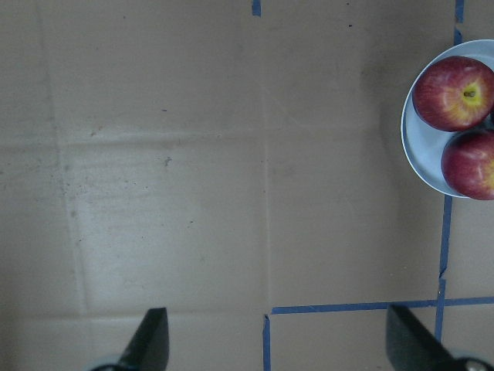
The apple seen at (453, 92) on the left side of the tool? No.
Depth estimate for the apple seen at (453, 92), please. Reply in plain English. Its depth is about 0.363 meters.
Please tell me how far I should go up or down in the gripper frame to center on the apple seen at (453, 92). Reply in plain English. Should be 0.132 meters up.
